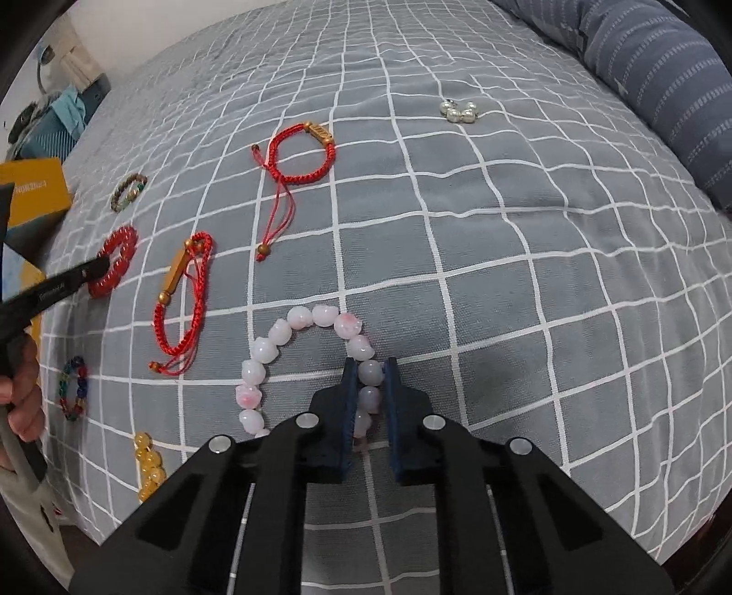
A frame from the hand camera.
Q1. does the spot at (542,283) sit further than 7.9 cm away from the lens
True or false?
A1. True

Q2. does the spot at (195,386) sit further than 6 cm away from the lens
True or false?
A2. True

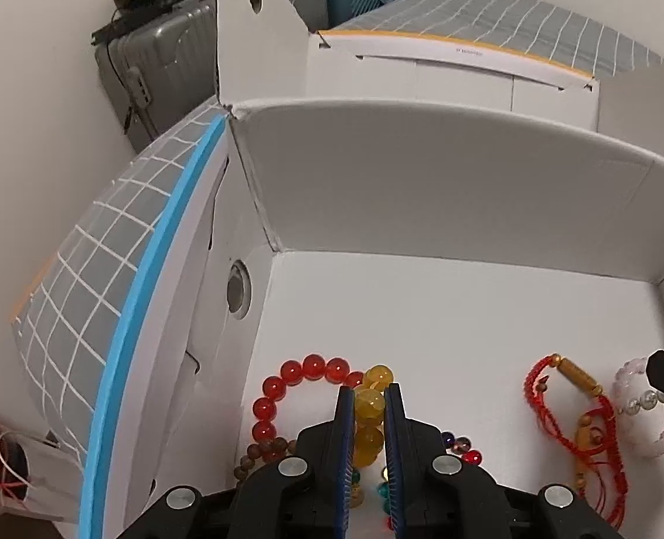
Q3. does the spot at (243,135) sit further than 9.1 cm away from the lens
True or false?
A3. True

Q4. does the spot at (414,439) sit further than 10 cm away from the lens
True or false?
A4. False

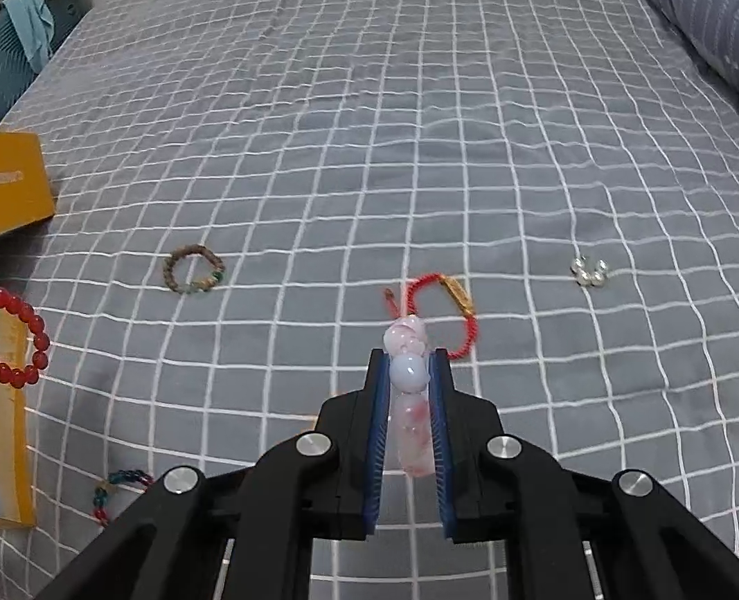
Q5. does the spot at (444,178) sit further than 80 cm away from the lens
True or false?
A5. False

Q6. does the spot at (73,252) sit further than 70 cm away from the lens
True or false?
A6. False

